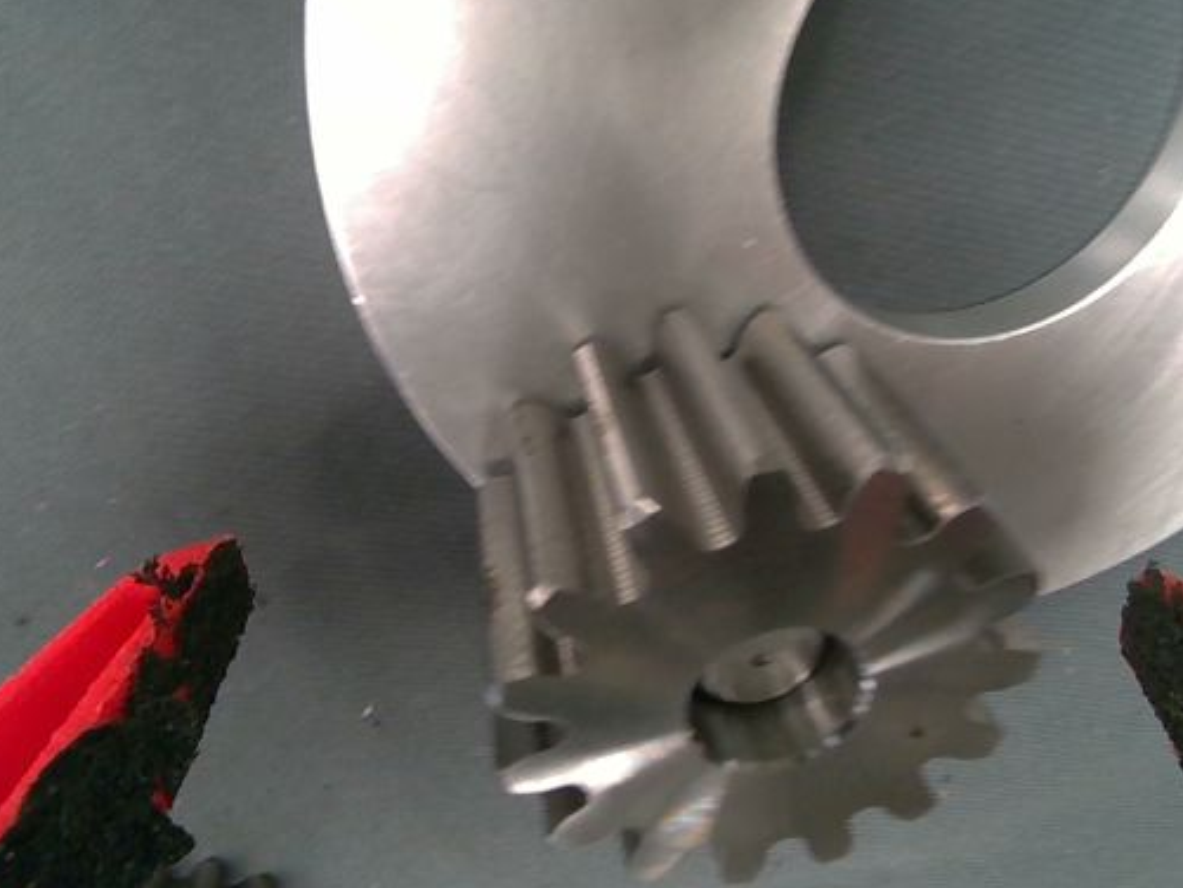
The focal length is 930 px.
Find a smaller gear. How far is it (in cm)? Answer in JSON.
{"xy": [754, 586], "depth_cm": 7.8}
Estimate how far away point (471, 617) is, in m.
0.120
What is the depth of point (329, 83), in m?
0.079
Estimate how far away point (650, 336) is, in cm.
9.3
